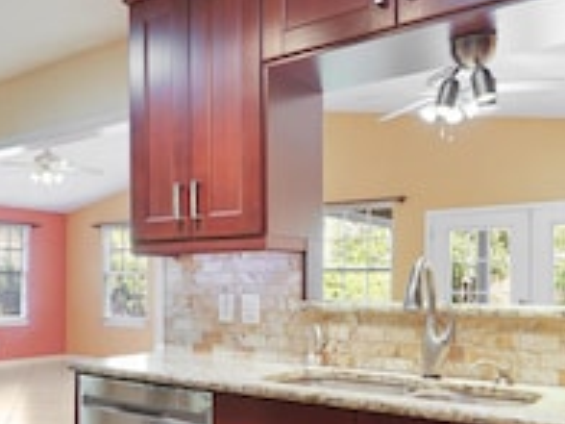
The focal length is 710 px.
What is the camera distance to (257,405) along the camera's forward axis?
211cm

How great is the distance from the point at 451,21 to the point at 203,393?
50.5 inches

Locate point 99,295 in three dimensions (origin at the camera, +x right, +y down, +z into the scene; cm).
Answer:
(-262, 118, 973)

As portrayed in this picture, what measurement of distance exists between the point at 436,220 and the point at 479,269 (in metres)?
0.25

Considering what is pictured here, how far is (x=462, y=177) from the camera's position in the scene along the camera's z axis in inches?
110

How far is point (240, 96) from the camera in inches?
102

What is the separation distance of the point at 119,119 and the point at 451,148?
4.96 feet

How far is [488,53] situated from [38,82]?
2319 mm

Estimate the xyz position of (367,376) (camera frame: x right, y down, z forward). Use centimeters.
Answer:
(25, 56, 250)

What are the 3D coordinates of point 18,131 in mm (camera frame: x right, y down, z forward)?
(-1475, -458, 3779)

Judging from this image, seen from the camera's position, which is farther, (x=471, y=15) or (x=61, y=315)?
(x=61, y=315)

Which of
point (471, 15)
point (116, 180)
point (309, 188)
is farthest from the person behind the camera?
point (116, 180)

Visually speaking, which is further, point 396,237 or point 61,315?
point 61,315

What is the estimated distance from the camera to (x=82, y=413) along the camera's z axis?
2.45 metres

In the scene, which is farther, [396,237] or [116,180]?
[116,180]

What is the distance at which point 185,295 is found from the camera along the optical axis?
302 centimetres

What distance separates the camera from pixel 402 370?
8.37ft

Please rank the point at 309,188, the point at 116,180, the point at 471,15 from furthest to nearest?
the point at 116,180
the point at 309,188
the point at 471,15

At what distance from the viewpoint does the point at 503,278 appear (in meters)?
2.56

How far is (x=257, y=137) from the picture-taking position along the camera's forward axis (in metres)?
2.55

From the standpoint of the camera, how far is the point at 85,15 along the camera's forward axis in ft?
10.2

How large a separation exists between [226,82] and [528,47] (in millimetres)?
924

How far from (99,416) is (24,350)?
301 inches
